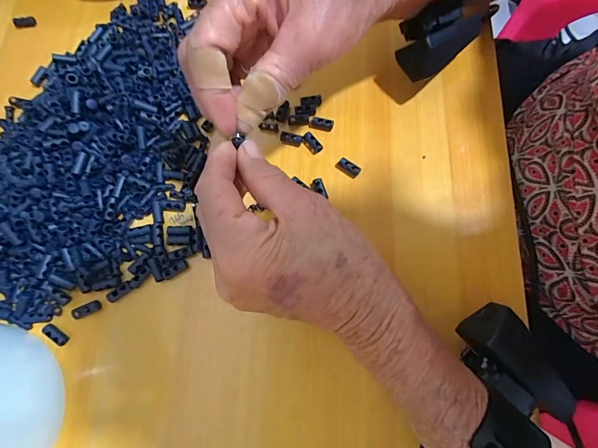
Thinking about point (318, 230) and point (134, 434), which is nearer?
point (318, 230)

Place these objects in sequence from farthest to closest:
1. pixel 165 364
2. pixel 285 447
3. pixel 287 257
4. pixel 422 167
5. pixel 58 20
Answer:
pixel 58 20 > pixel 422 167 > pixel 165 364 > pixel 285 447 > pixel 287 257

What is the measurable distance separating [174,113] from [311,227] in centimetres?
19.6

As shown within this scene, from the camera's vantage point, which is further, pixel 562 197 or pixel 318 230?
pixel 562 197

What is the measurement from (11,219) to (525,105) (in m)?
0.47

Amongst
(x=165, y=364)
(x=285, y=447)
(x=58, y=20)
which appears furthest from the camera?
(x=58, y=20)

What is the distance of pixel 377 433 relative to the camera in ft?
0.73

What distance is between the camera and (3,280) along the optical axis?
0.26 metres

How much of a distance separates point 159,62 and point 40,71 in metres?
0.11

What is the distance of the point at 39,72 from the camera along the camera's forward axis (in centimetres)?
31.9

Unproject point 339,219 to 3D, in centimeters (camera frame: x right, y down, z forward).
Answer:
(2.1, -0.3, 17.5)

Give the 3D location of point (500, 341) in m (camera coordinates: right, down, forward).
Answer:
(0.114, 0.066, 0.188)

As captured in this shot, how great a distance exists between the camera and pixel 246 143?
0.20 meters

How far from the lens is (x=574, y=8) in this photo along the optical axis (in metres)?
0.34

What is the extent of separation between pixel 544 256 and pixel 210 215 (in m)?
0.27

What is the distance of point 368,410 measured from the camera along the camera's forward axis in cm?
22.6

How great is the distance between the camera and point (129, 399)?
0.24 meters

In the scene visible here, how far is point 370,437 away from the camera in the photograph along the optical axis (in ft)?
0.73

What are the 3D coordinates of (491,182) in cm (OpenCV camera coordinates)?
(15.4, -3.3, 26.7)

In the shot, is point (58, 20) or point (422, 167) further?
point (58, 20)

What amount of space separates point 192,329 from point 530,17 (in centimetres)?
46.0

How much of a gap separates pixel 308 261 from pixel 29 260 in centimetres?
23.0

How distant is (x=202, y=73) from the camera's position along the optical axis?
0.17 meters
